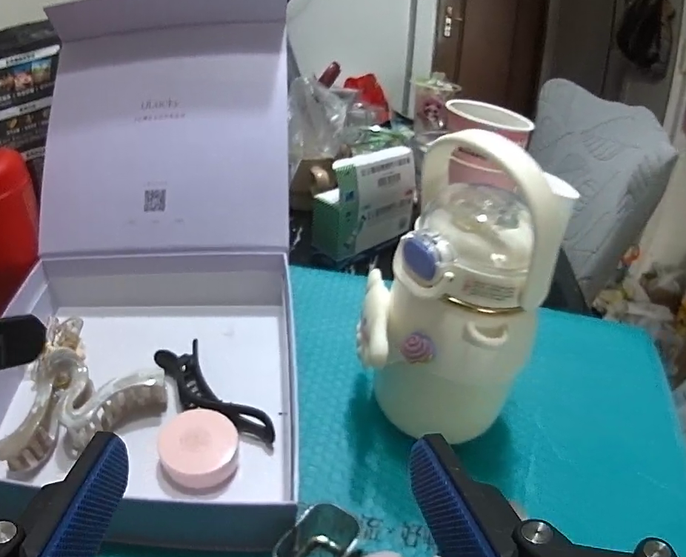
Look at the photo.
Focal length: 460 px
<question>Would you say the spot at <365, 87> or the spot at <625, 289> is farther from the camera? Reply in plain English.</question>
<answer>That would be the spot at <625, 289>.</answer>
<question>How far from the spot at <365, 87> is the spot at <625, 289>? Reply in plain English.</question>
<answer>Estimated: 1.582 meters.</answer>
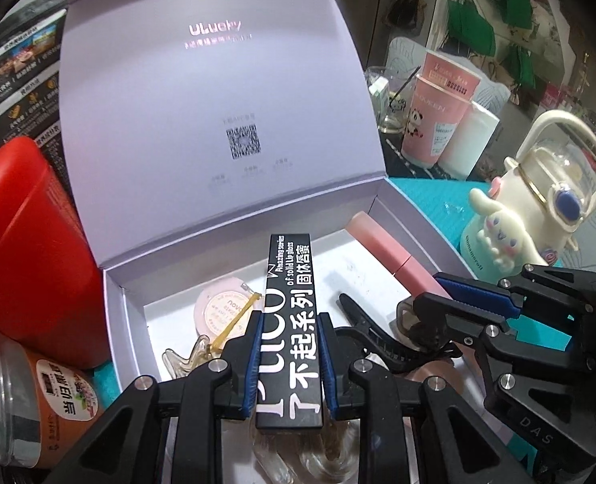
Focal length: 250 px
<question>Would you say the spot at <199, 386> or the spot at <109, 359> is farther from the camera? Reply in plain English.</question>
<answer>That would be the spot at <109, 359>.</answer>
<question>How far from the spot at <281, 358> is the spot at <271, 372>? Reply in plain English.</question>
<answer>Estimated: 0.008 meters.</answer>
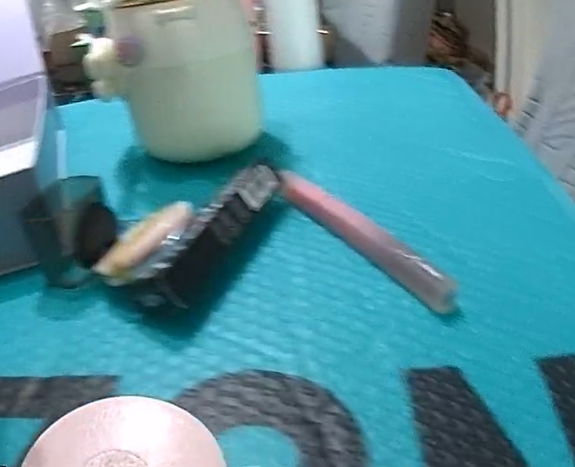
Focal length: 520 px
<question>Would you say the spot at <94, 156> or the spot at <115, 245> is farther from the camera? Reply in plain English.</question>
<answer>That would be the spot at <94, 156>.</answer>
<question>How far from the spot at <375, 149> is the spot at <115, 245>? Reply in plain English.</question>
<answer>Estimated: 0.193 meters.</answer>
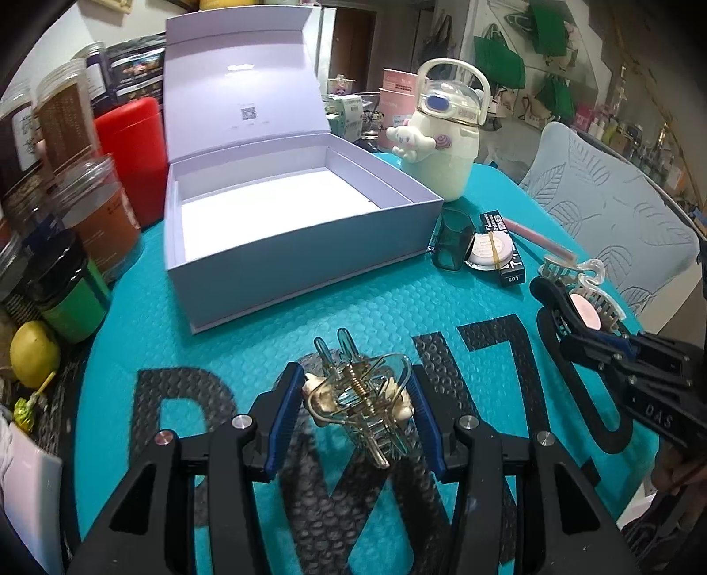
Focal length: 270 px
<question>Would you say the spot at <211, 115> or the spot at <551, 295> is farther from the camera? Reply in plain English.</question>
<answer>That would be the spot at <211, 115>.</answer>
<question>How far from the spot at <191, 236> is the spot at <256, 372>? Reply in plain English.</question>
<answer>Estimated: 0.168 meters.</answer>
